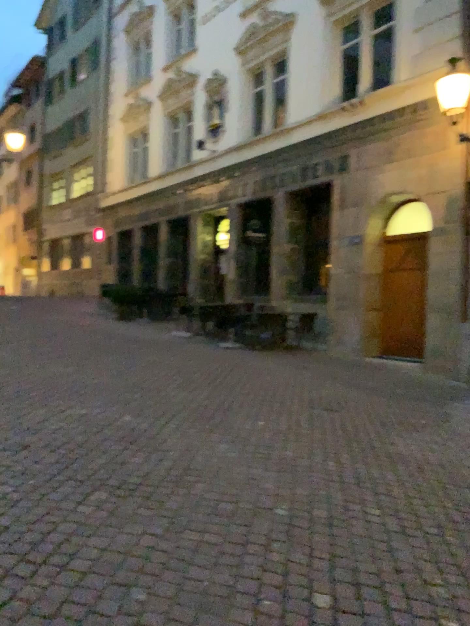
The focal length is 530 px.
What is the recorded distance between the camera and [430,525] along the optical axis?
3125 millimetres

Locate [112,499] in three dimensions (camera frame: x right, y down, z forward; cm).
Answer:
(-70, 112, 304)

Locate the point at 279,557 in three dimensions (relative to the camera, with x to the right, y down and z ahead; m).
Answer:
(0.22, 1.25, 2.60)

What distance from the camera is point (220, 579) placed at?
7.75 feet

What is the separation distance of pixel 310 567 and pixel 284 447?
178cm

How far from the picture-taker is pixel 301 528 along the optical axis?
2.93m

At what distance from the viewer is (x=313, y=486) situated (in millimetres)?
3553

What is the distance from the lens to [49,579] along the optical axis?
88.0 inches

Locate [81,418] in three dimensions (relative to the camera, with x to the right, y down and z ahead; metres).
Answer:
(-1.32, 0.97, 4.53)

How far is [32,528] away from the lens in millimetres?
2629

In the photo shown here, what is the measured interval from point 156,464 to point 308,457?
1235 millimetres

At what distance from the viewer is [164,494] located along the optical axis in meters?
3.18

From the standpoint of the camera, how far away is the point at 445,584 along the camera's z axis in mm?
2516

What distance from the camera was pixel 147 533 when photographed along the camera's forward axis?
2693mm

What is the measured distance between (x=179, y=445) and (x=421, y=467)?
192 cm
